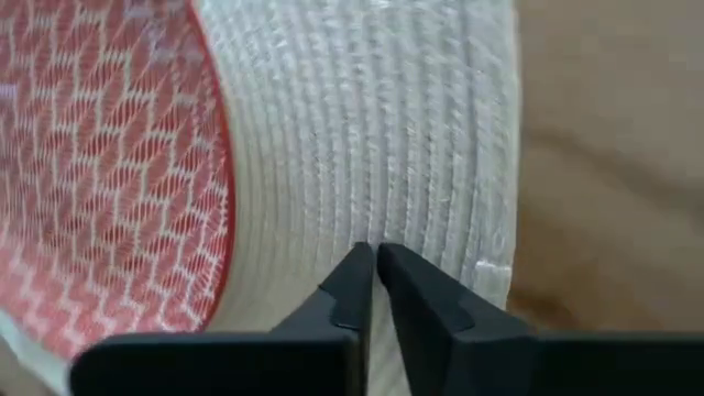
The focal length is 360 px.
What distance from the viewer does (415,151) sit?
0.09 metres

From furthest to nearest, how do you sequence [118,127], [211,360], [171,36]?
[118,127] → [171,36] → [211,360]

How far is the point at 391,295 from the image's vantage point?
0.09 m

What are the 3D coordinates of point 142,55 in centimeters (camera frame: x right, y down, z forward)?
(-7.0, -4.8, 11.9)

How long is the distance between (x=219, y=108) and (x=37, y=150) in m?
0.10

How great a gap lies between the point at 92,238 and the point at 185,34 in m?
0.10

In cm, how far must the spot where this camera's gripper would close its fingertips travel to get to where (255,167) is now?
5.0

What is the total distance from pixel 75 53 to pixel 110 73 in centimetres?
2.0

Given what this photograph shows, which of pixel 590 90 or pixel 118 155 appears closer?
pixel 590 90

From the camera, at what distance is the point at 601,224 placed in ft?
0.27

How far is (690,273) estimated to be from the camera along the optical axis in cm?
7.7

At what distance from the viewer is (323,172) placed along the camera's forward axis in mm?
104

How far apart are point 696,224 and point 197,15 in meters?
0.14

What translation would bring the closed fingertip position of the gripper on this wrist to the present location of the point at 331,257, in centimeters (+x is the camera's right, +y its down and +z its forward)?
(-1.7, 0.0, 0.4)

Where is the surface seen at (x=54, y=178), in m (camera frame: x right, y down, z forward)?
(-0.131, -0.009, 0.156)

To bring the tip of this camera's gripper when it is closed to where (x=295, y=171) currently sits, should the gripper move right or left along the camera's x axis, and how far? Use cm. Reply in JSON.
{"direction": "left", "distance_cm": 2.7}

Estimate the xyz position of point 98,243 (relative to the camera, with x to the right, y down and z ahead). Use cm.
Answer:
(-10.9, 1.9, 15.2)

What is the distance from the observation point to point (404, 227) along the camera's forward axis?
0.10 m

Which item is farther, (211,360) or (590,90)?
(590,90)

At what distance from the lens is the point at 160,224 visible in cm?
13.4

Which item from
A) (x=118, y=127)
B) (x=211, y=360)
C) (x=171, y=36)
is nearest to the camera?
(x=211, y=360)

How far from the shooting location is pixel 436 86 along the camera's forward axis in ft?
0.28

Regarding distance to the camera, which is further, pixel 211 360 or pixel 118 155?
pixel 118 155

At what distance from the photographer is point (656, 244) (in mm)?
78

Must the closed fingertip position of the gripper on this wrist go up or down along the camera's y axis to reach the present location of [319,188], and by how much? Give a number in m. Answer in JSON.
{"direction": "up", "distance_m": 0.021}

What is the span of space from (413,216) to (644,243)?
5.2 cm

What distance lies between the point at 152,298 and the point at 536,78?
15.1 centimetres
